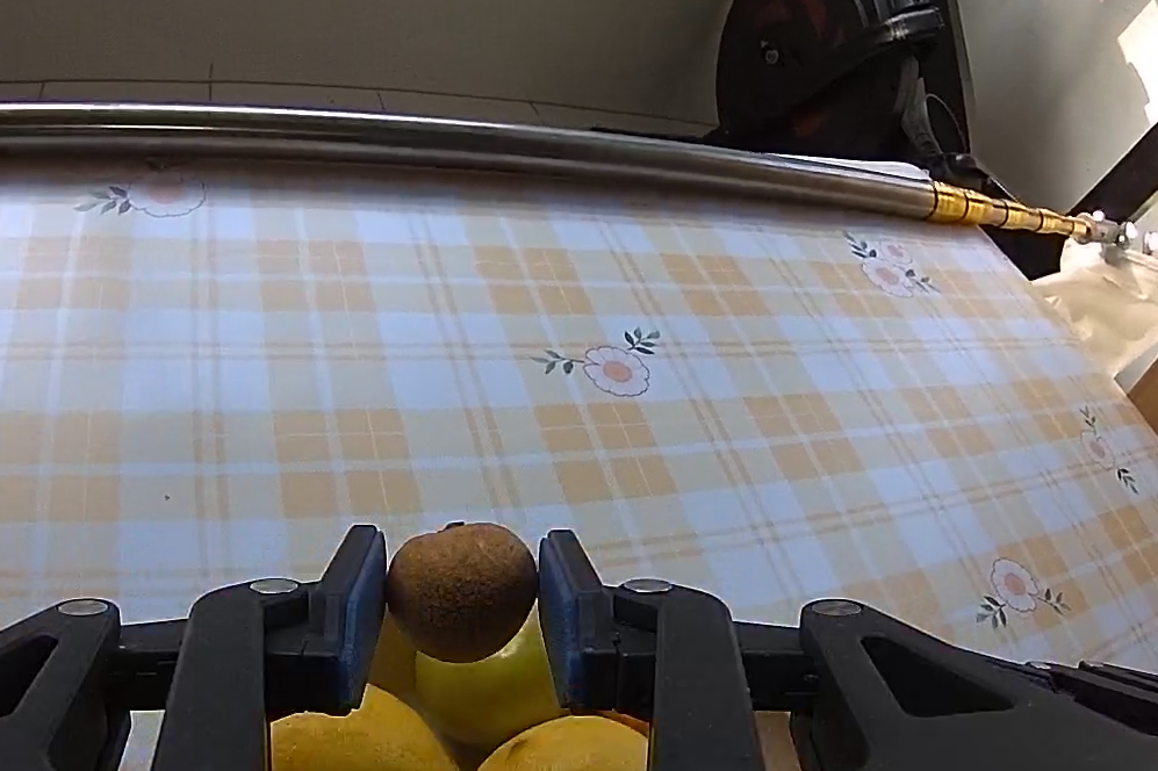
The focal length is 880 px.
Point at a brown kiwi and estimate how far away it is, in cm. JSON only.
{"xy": [462, 586], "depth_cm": 13.7}
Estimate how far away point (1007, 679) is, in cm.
7.3
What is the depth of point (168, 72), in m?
1.380
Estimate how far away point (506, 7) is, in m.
1.449
